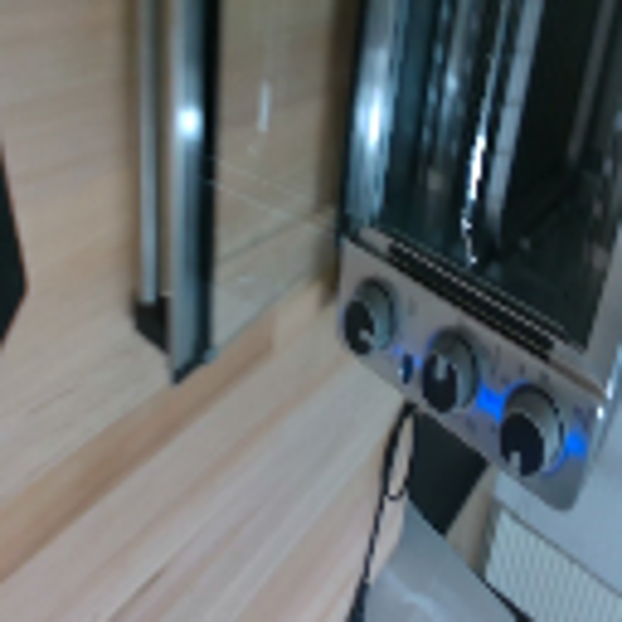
Pixel (99, 527) appears at a camera distance of 357 mm.
Pixel (527, 60) and pixel (386, 51) sit about 92 mm from each other.
In this image, the depth of pixel (527, 60) is roughly 399 mm.
The depth gap between pixel (153, 46) and the farther pixel (342, 478) is 362 mm.
In this photo, of pixel (362, 55) and pixel (89, 157), the one closer to the camera is pixel (89, 157).
The scene depth at pixel (386, 51) is 411 mm.
